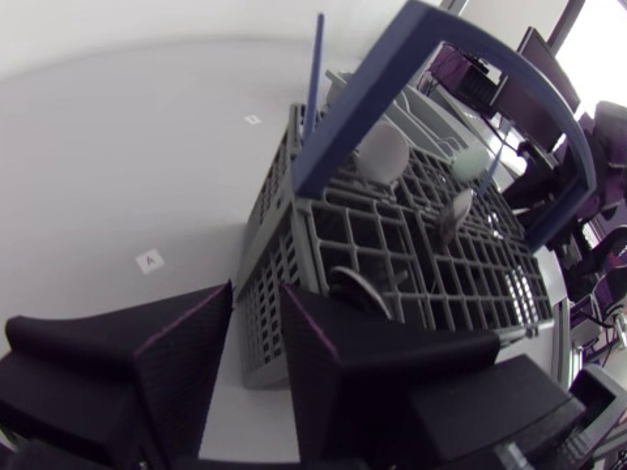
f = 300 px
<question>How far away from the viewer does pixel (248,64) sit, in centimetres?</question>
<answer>Close to 45.5 cm.</answer>
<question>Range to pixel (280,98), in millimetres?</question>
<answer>It's 415 mm away.</answer>
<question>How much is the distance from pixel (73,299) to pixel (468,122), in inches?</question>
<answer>I get 50.2 in.</answer>
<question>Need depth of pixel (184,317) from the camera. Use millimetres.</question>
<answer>That's 60 mm.</answer>
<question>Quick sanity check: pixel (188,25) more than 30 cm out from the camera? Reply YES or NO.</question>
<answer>YES</answer>
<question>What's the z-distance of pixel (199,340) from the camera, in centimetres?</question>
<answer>6.8 cm, roughly.</answer>
